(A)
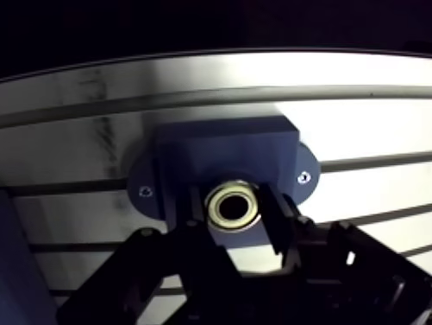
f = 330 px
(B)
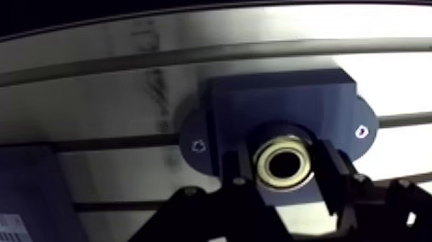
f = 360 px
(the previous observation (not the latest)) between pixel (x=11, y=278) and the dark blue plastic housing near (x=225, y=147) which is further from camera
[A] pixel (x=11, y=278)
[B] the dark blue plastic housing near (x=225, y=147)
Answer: [A]
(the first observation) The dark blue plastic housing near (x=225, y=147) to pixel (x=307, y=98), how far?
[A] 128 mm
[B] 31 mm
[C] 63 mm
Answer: [C]
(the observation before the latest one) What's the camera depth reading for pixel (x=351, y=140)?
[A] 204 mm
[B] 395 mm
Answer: [A]
